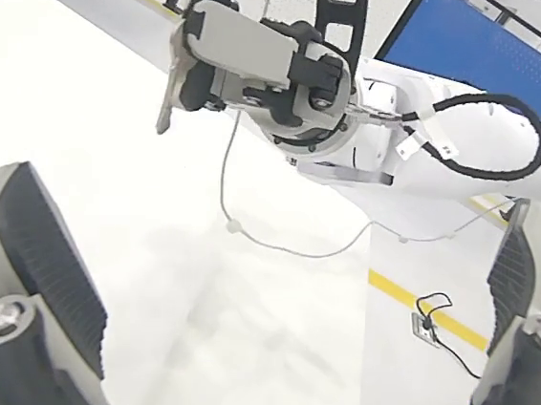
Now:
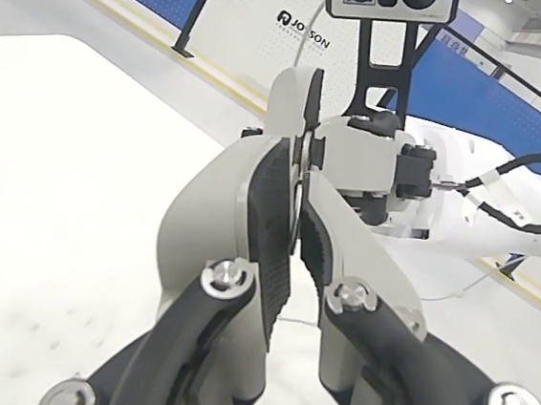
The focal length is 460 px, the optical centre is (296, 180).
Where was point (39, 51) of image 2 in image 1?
[7, 9]
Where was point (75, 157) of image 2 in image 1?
[46, 117]
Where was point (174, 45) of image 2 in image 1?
[165, 1]
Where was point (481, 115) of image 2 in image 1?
[484, 62]
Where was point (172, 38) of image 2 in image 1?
out of view
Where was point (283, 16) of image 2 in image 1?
out of view
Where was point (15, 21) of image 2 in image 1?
out of view
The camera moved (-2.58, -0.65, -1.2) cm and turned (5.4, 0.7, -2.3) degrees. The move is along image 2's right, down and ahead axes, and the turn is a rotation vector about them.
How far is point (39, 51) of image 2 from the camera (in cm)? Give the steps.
Same point in image 1: (7, 9)
Lens distortion: too large to triangulate
Depth ~ 57.2 cm
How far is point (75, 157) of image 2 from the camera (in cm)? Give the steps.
Same point in image 1: (46, 117)
Lens distortion: small
Corrected for the turn = (46, 117) rotated by (-5.4, -0.7, 2.3) degrees = (43, 150)
Parallax in x = 43 - 75 = -32 px
Pixels from centre = 43 - 296 = -253 px
Depth = (focal length * move right - pixels from centre * move ahead) / parallax = (460 * (-2.58) - (-253) * (-1.2)) / (-32) = (-1186.8 - 303.6) / (-32) = -1490.4 / (-32) = 46.6 cm
